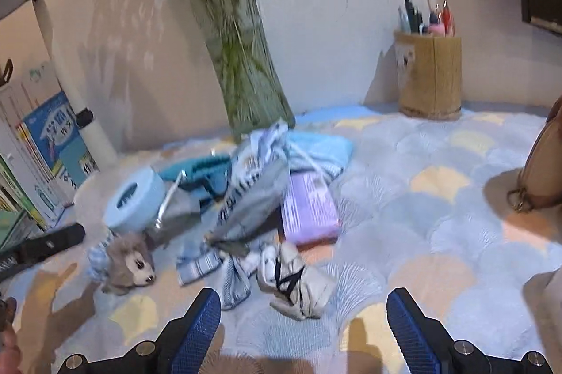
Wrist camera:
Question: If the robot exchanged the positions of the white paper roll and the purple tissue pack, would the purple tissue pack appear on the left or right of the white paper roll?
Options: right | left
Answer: left

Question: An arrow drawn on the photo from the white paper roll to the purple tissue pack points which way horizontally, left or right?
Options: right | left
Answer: right

